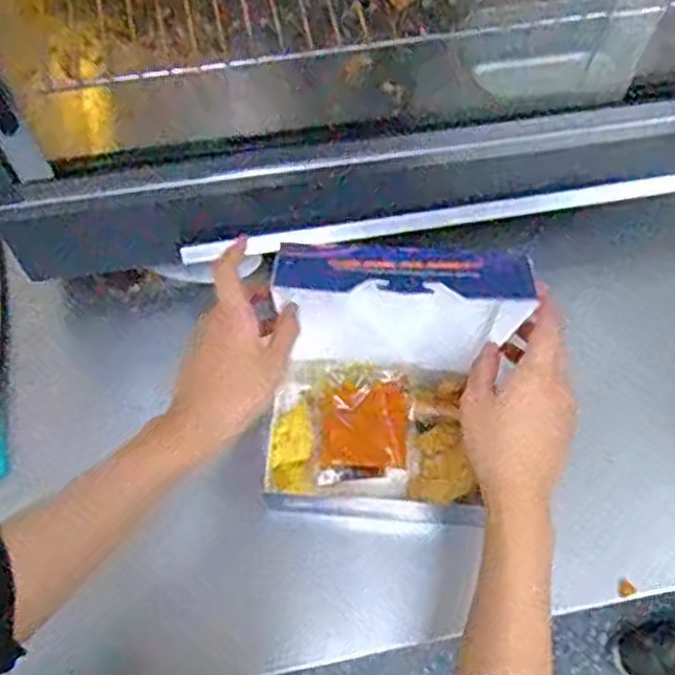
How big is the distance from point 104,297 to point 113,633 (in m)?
0.28

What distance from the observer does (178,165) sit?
0.57 meters

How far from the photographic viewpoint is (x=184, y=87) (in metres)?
0.73

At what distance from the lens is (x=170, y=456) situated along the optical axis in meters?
0.48

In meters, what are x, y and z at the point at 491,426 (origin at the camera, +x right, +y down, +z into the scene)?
(0.095, 0.055, 0.494)

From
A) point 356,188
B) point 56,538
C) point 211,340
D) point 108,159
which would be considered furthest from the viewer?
point 356,188

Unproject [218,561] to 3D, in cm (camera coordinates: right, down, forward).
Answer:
(-9.7, 18.3, 64.9)

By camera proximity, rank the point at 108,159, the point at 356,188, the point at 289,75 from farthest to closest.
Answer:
the point at 289,75 > the point at 356,188 > the point at 108,159

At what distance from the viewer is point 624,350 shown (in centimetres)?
83.5

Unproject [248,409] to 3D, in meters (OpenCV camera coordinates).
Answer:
(-0.055, 0.044, 0.493)

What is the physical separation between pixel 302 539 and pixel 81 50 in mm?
415

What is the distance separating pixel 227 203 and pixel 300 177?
0.06m

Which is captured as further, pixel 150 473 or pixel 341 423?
pixel 341 423

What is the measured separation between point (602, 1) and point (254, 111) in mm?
312

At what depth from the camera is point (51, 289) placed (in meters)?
0.67

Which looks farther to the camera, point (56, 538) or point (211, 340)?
point (211, 340)

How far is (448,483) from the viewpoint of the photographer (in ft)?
2.00

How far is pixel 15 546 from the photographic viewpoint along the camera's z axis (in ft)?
1.47

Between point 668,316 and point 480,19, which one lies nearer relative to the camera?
point 480,19

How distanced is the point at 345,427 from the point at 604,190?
301 millimetres

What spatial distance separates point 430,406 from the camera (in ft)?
2.00

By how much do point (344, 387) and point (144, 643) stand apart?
262 mm

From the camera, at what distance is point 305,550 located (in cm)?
65.0
